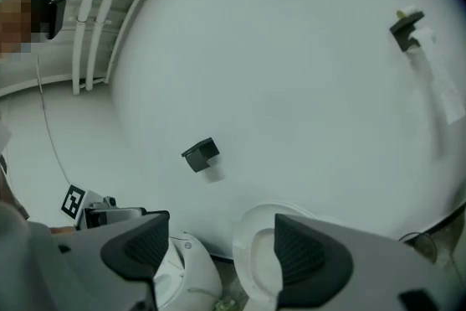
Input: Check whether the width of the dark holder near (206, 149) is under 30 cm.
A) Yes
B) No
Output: A
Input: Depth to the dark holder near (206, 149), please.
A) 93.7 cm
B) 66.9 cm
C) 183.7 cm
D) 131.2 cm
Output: B
